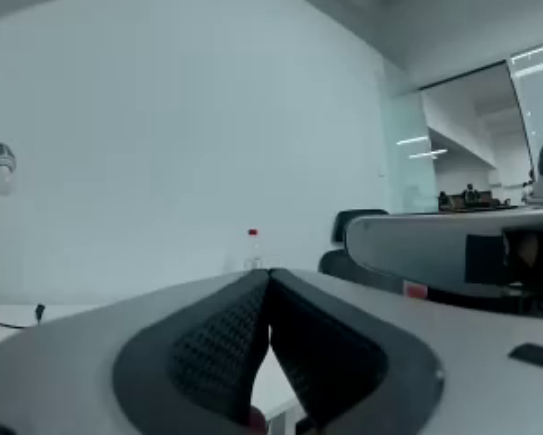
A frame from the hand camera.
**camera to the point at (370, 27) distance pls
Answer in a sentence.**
The z-distance from the camera to the point at (370, 27) is 2149 millimeters.

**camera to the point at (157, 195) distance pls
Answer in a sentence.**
The z-distance from the camera to the point at (157, 195) is 879 millimeters.

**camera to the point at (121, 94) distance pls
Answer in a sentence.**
The z-distance from the camera to the point at (121, 94) is 770 millimeters.

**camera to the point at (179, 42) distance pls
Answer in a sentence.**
The z-distance from the camera to the point at (179, 42) is 878 millimeters.

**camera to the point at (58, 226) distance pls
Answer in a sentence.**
The z-distance from the camera to the point at (58, 226) is 691 millimeters.

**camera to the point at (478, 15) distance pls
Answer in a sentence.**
The z-distance from the camera to the point at (478, 15) is 1706 millimeters.

